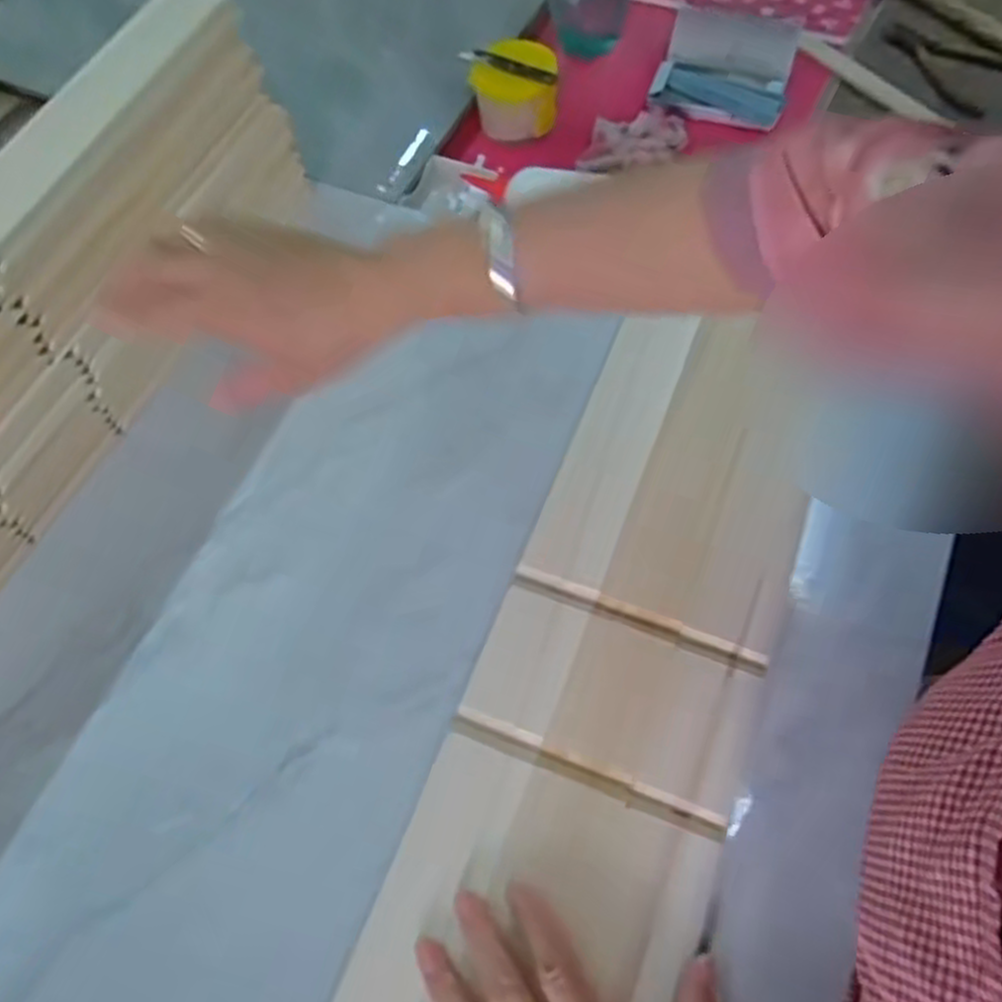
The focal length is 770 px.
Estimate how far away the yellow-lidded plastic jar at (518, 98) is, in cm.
74.5
